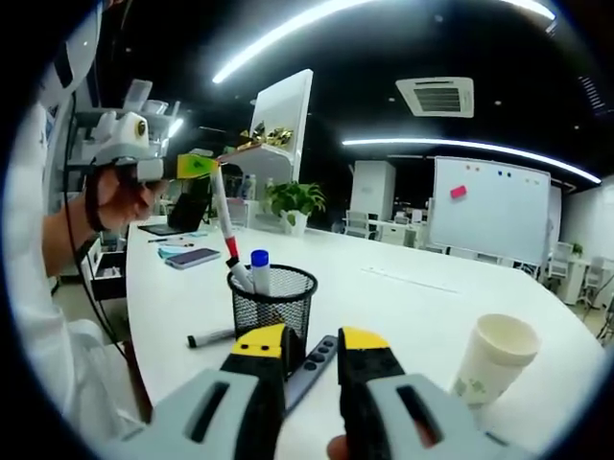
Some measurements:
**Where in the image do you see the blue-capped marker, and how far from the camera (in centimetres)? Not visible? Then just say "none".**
(259, 269), 14.4 centimeters

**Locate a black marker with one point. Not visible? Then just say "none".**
(211, 336)

